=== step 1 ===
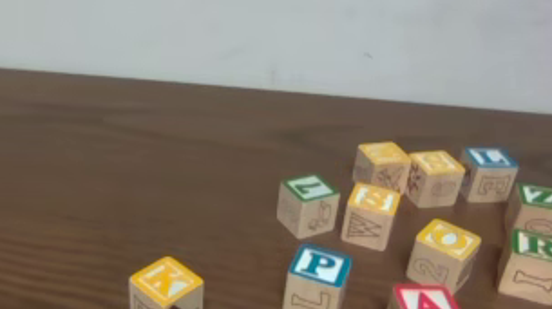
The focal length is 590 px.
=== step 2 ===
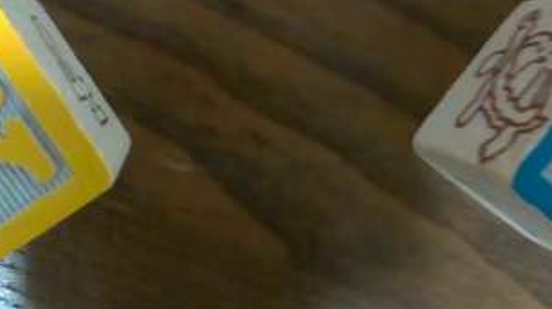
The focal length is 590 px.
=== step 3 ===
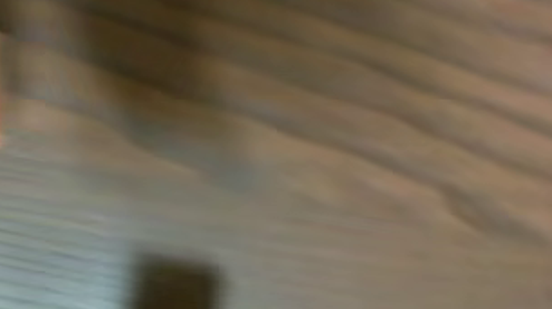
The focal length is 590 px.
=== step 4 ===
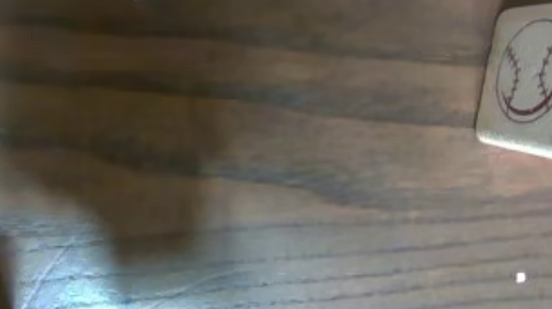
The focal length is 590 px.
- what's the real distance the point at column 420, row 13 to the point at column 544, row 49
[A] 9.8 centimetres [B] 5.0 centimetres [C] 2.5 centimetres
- C
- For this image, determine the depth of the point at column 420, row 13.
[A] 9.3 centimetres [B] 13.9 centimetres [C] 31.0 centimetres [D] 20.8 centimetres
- B
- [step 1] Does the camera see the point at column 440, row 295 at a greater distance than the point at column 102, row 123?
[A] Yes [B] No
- B
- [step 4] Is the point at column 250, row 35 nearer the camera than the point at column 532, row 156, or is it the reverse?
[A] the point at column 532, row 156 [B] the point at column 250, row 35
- B
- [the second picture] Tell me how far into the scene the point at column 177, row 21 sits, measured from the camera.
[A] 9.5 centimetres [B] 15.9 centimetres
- A
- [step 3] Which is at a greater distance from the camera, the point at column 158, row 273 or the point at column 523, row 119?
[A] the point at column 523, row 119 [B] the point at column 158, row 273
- A
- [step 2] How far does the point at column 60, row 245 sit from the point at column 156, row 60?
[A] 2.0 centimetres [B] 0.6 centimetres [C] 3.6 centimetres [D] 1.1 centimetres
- C
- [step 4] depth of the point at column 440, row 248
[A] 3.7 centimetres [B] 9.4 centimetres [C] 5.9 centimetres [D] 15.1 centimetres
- D
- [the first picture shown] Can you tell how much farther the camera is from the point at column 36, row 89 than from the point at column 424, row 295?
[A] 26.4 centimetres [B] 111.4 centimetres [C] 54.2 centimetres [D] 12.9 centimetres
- A
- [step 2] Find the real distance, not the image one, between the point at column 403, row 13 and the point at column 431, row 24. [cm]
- 0.5 centimetres
